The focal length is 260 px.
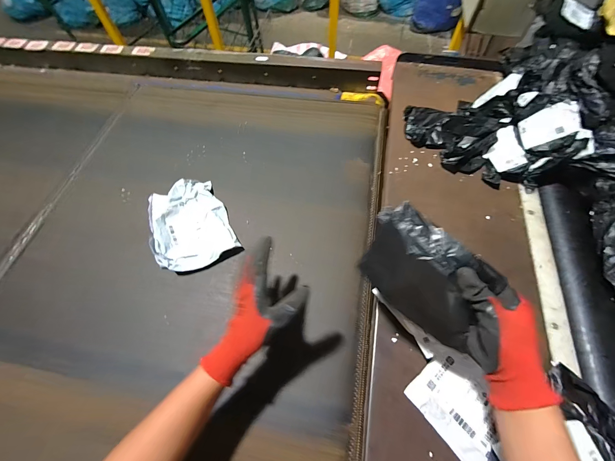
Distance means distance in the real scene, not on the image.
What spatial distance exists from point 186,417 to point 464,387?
0.407 metres

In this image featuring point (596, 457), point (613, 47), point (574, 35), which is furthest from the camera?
point (574, 35)

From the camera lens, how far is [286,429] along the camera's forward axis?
0.433m

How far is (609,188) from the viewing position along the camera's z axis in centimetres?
50.2

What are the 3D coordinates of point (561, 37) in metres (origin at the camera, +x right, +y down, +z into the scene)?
(0.619, -0.470, 0.640)

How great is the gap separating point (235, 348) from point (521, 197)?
0.675 m

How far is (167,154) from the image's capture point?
0.902m

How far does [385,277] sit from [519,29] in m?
1.108

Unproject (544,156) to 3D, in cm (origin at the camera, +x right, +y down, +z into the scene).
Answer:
(51.7, -16.1, 57.1)

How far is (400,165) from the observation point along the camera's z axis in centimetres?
64.4

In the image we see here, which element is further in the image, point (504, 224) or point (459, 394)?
point (504, 224)

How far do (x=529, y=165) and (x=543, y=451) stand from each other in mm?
560

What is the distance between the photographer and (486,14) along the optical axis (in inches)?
34.78

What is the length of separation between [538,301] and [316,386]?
0.437 metres

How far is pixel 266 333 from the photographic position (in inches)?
13.47

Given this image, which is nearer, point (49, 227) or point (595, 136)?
point (595, 136)

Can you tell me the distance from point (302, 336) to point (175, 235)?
352 millimetres

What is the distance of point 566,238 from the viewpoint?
55.2cm

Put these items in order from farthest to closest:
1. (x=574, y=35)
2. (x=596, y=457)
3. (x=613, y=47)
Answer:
(x=574, y=35) → (x=613, y=47) → (x=596, y=457)

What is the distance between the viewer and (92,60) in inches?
40.07

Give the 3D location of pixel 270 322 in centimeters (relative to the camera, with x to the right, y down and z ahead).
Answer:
(-5.0, 12.2, 34.8)

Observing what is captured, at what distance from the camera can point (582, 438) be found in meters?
0.361
